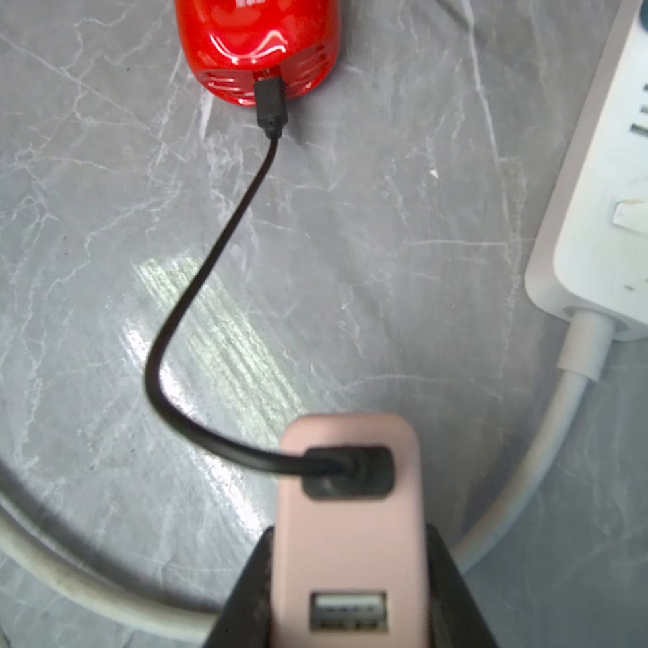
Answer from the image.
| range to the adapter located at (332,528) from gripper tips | 25 mm. |
